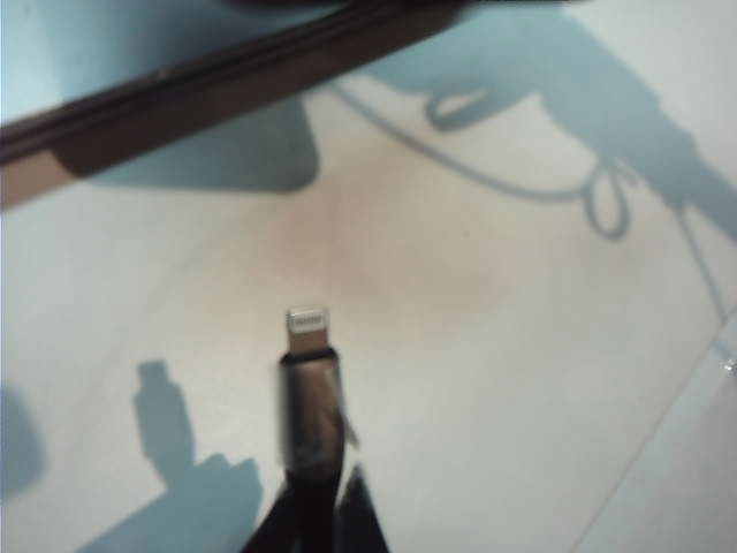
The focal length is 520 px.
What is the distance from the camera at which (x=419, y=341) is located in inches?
6.73

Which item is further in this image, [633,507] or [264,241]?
[633,507]

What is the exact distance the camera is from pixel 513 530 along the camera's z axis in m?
0.170

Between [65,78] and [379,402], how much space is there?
0.387ft

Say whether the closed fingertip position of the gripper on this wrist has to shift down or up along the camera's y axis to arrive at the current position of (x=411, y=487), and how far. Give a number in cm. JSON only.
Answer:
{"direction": "down", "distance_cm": 2.5}

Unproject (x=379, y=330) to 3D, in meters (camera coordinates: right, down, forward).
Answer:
(0.000, 0.017, 0.165)

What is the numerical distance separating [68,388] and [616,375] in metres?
0.189

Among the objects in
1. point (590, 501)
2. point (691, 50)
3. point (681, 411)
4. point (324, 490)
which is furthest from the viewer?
point (691, 50)

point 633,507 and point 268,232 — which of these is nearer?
point 268,232

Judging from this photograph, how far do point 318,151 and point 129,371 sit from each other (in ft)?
0.287

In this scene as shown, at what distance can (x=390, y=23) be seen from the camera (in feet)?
0.656

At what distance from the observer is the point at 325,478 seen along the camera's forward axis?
7.9 centimetres

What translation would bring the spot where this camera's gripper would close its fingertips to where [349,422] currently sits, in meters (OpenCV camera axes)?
(0.001, 0.004, 0.058)

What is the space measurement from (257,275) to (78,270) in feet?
0.146

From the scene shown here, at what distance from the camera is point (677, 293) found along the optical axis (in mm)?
240

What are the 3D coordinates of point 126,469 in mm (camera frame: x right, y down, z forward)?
(-60, 45, 125)

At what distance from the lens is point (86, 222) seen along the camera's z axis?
0.135 meters

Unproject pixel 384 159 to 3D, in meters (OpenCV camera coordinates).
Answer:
(0.002, -0.042, 0.183)

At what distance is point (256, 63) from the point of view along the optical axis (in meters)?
0.161

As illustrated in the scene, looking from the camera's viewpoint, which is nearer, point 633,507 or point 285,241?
point 285,241

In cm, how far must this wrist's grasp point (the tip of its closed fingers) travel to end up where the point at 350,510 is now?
1.3

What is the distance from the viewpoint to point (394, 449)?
0.157 metres

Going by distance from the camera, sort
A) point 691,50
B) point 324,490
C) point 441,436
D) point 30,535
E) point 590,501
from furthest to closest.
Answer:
point 691,50 → point 590,501 → point 441,436 → point 30,535 → point 324,490

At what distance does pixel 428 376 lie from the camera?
16.9 centimetres

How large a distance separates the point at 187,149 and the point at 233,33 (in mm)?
35

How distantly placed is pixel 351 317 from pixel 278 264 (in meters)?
0.028

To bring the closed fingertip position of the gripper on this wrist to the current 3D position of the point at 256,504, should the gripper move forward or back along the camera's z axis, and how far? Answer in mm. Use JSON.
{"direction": "forward", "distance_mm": 41}
